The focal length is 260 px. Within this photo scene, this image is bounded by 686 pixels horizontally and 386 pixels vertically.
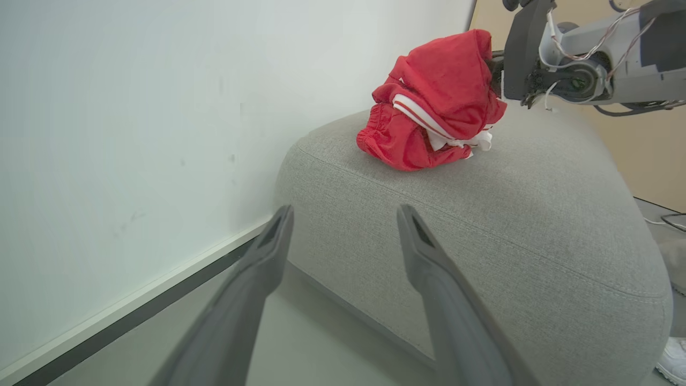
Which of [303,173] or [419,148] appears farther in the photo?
[303,173]

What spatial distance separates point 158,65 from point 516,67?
0.43m

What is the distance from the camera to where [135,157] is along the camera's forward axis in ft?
1.18

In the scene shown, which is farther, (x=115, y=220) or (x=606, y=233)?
(x=115, y=220)

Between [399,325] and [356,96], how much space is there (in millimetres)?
609

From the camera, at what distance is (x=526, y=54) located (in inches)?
9.35

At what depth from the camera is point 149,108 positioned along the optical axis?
0.35m

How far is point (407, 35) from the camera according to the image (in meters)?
0.82

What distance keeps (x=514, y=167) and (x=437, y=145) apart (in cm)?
13.2

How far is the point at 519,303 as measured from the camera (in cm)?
28.1

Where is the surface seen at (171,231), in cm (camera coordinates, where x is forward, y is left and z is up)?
(45.1, 30.6, -4.7)

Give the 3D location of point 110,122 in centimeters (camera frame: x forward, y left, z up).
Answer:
(32.1, 30.3, 10.7)

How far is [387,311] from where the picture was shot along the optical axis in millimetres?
387

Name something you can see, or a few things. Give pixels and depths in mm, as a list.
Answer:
- dark baseboard (134, 316): 442 mm
- grey seat (482, 214): 307 mm
- clothing (436, 117): 305 mm

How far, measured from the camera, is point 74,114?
0.947ft

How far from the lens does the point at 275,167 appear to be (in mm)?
597

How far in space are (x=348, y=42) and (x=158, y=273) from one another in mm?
648
